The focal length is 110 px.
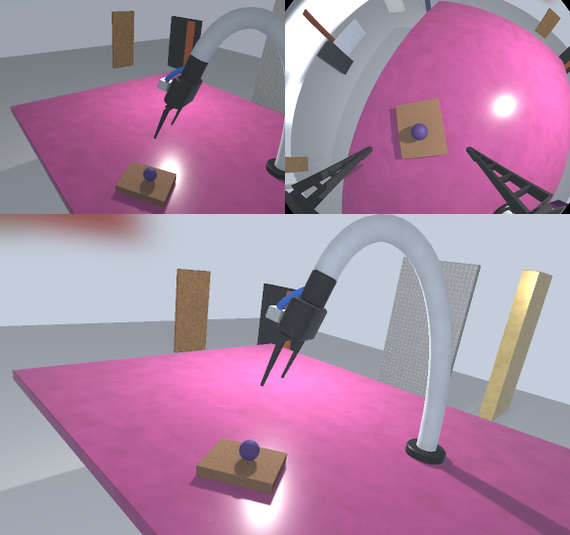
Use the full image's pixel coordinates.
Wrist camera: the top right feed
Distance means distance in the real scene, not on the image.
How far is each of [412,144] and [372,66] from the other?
4.563ft

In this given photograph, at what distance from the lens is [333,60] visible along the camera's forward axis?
982mm

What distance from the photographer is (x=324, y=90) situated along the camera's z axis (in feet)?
4.44

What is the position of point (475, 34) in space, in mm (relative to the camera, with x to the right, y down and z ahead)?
(202, -307, 345)

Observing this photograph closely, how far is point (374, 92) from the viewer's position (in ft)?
1.08

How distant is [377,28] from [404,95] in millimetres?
2128

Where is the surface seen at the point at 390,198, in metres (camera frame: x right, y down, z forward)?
(-0.121, 0.298, 0.241)

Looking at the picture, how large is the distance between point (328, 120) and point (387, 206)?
1.74 m

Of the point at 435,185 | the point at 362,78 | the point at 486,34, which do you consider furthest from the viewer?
the point at 362,78

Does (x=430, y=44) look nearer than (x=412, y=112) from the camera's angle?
No

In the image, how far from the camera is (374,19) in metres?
1.67

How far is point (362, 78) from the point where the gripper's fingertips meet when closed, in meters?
1.49

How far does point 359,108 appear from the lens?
3.716 feet

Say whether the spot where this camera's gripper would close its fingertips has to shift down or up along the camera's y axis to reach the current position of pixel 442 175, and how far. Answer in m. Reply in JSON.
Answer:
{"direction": "down", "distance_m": 0.143}

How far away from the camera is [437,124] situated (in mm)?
261

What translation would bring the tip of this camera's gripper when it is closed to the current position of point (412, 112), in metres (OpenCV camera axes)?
(-0.029, -0.031, 0.175)

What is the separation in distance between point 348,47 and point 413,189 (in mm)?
2188

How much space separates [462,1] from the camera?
3.469 ft

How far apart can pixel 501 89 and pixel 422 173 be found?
0.35 meters

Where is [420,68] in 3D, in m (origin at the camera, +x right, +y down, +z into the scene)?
(-0.022, -0.123, 0.328)

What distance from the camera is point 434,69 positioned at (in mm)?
322

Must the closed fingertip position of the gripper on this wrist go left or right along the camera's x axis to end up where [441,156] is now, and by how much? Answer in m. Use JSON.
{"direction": "right", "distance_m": 0.047}

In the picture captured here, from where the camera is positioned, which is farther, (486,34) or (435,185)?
(486,34)

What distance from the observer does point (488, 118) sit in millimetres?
268

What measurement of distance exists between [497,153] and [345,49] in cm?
226.6

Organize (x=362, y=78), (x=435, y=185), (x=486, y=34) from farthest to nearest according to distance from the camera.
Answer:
(x=362, y=78)
(x=486, y=34)
(x=435, y=185)

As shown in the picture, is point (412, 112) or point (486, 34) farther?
point (486, 34)
